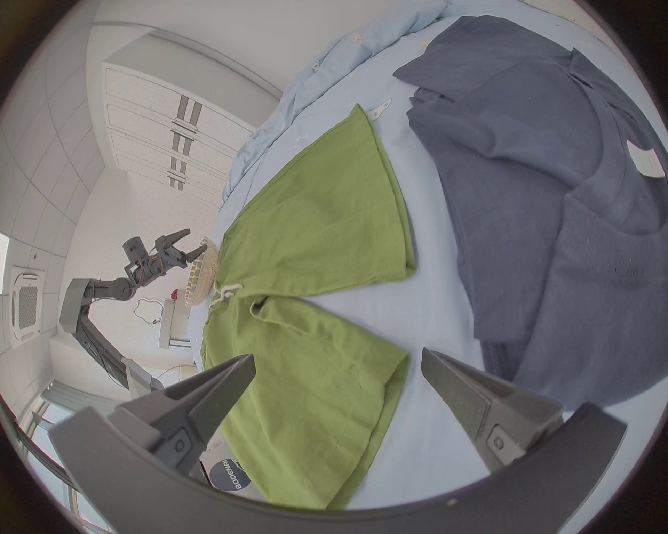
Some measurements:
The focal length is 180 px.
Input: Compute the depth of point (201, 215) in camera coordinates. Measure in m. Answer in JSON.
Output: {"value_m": 2.148}
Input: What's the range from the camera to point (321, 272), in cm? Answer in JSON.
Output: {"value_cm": 16.8}
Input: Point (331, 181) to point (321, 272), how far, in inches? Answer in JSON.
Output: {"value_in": 4.3}
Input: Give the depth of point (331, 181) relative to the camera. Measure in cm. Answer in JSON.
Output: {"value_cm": 19.8}
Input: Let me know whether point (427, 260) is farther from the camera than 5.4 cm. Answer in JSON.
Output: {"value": true}
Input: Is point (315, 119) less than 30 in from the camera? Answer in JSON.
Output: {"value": true}
